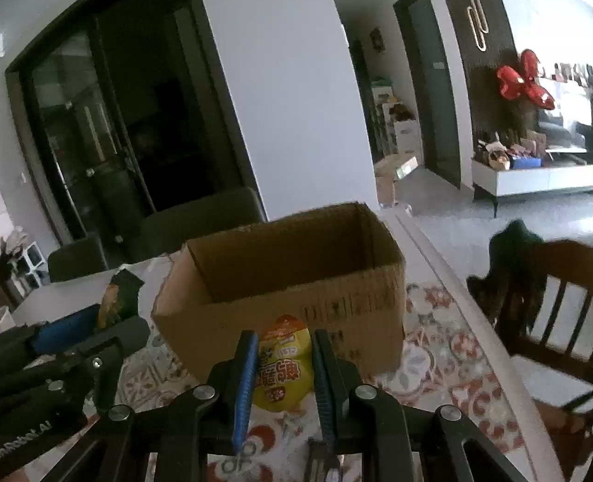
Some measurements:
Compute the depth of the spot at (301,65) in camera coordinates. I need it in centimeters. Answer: 116.4 cm.
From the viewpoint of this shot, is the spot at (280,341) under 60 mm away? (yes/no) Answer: No.
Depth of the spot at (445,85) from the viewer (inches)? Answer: 89.1 in.
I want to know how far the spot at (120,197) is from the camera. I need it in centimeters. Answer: 158.1 cm.
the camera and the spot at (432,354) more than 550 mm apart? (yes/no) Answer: No.
